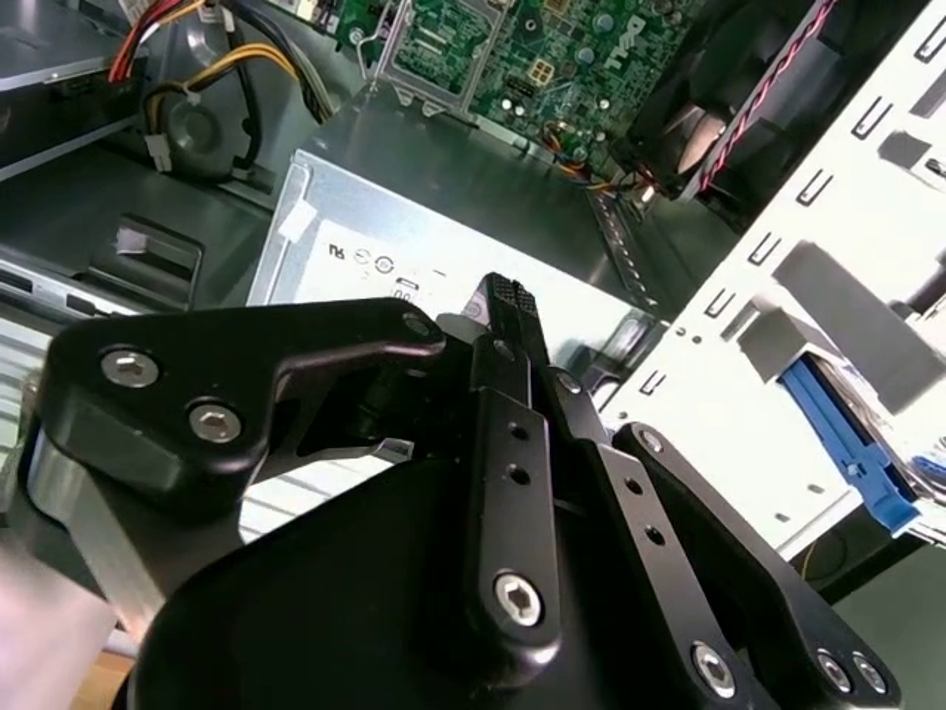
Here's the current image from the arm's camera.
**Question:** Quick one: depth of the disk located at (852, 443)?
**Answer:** 306 millimeters.

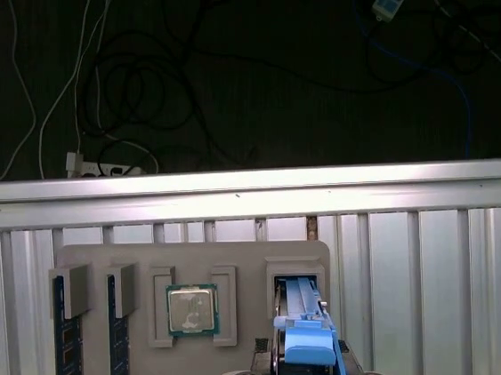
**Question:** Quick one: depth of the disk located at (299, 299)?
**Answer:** 189 millimeters.

